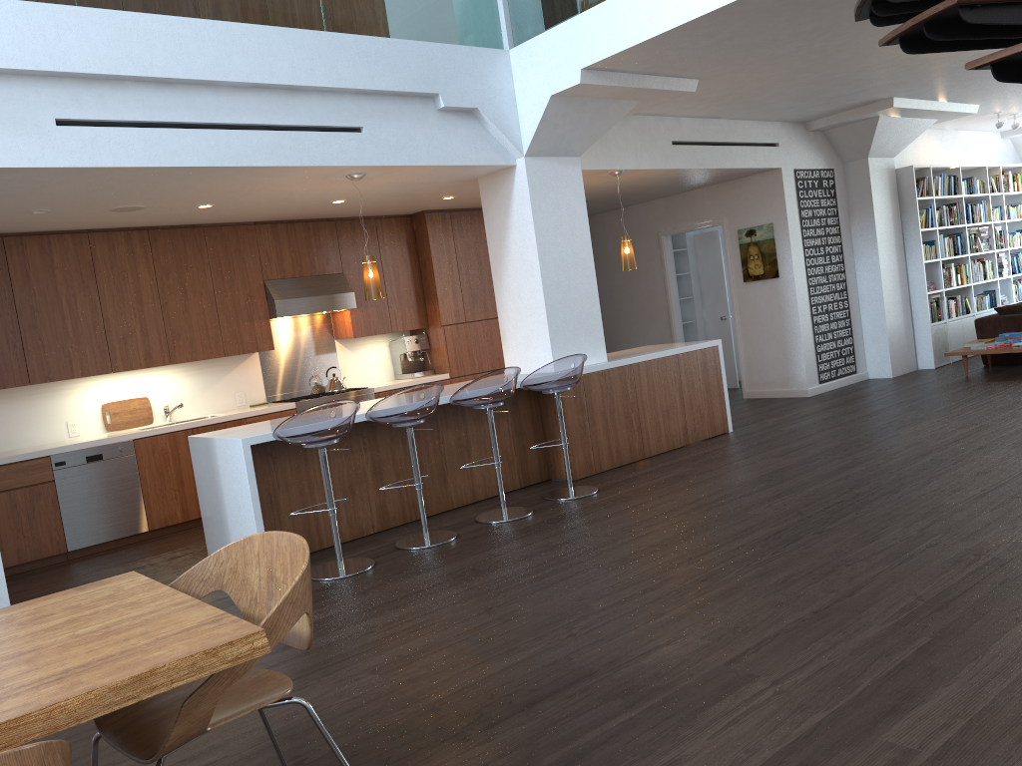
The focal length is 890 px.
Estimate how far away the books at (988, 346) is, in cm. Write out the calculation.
Endpoints: (967, 346), (1012, 344)
Real size ≈ 48.4 cm
Apparent size = √((1012 − 967)² + (346 − 344)²) = 45 px
Distance from the camera = focal length × real size ÷ apparent size = 890 × 48.4 ÷ 45 = 957.2 cm
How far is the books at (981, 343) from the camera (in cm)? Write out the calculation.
Endpoints: (963, 343), (995, 342)
Real size ≈ 35.7 cm
Apparent size = √((995 − 963)² + (343 − 342)²) = 32 px
Distance from the camera = focal length × real size ÷ apparent size = 890 × 35.7 ÷ 32 = 992.9 cm
